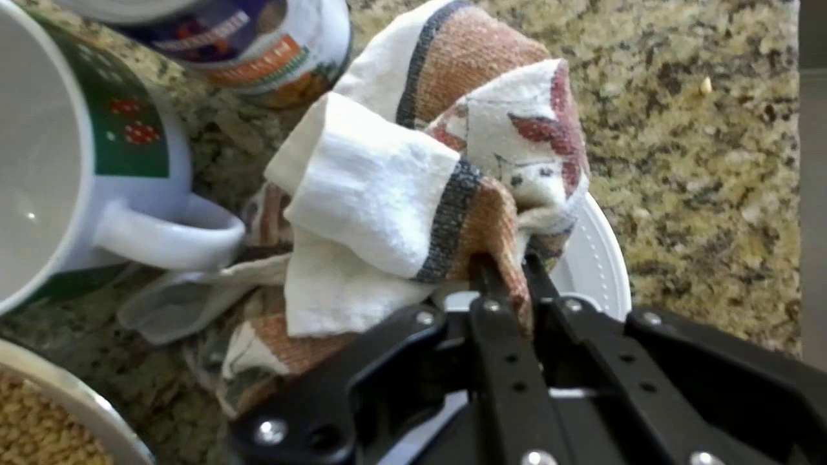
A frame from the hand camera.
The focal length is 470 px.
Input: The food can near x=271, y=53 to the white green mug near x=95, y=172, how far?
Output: It's about 7.1 cm.
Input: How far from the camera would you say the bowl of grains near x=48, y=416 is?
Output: It's roughly 23.4 cm from the lens.
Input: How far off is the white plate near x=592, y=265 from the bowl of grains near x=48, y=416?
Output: Just about 27.1 cm.
